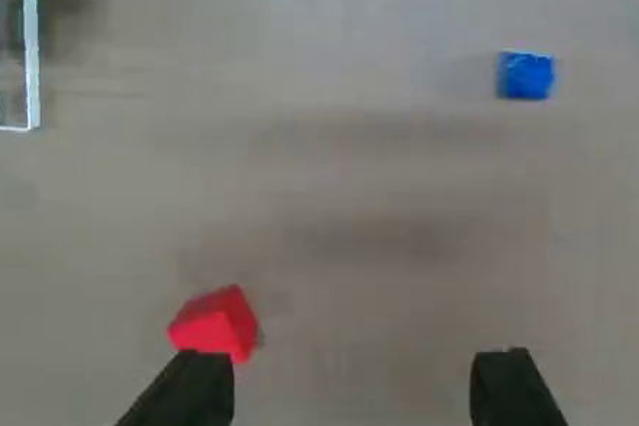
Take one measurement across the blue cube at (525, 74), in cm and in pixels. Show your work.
True span ≈ 3.3 cm
Edge pixels: (525, 52), (525, 99)
Apparent span = 99 - 52 = 47 px
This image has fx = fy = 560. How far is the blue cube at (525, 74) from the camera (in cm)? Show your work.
Depth = focal length * true span / apparent span = 560 * 3.3 / 47 = 39.3 cm
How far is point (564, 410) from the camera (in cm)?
51.3
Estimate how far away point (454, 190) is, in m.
0.46
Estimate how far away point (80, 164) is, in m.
0.44
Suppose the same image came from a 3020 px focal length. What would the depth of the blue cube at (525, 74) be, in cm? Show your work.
Depth = focal length * true span / apparent span = 3020 * 3.3 / 47 = 212.0 cm
